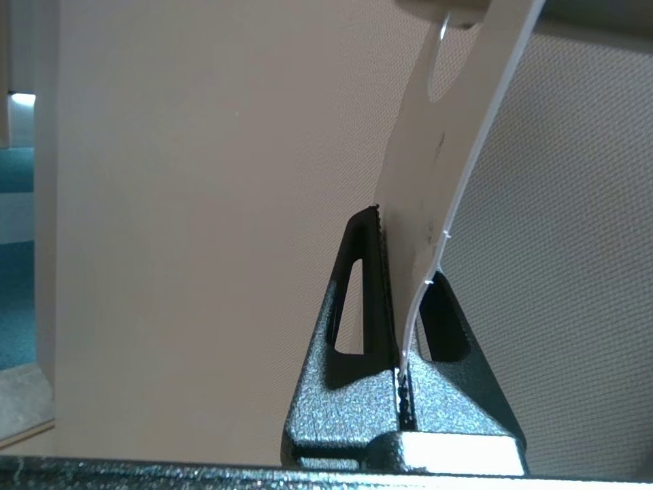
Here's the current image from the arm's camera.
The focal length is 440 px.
> For the log: distance between the surface at <147, 229> and the surface at <178, 200>? A rough figure will do. Use a full sentence.
The direct distance between the surface at <147, 229> and the surface at <178, 200> works out to 3 in.
> Is the surface at <222, 250> further away from the camera than the surface at <9, 47>?
no
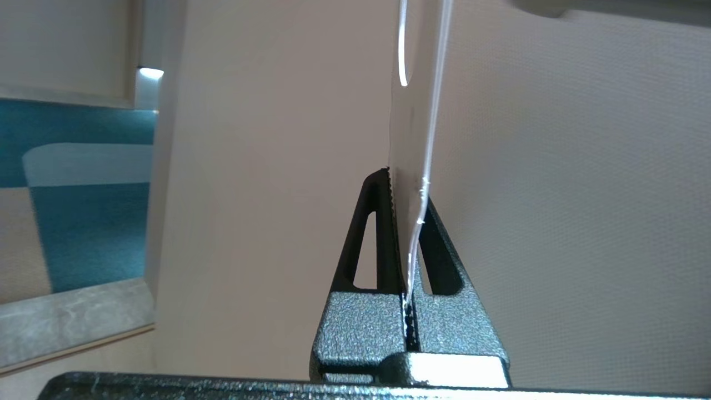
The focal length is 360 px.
> For the log: distance between the surface at <63, 93> and the surface at <110, 182>? A rough figure will do. Use a full sentence.
The direct distance between the surface at <63, 93> and the surface at <110, 182> works out to 42 in.
> Is the surface at <21, 343> further away from the camera than the surface at <63, 93>?
no
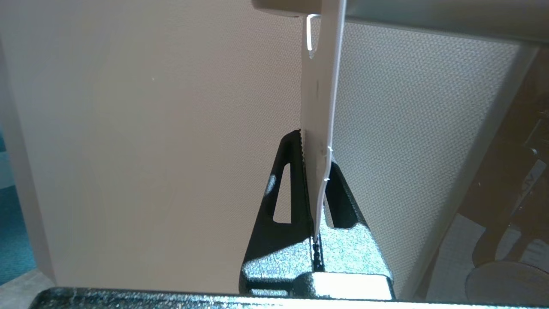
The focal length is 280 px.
> For the log: distance between the surface at <22, 269> and the surface at <34, 252>? A rough figure will do. Use a full sentence.
The direct distance between the surface at <22, 269> and the surface at <34, 252> works out to 4 in.
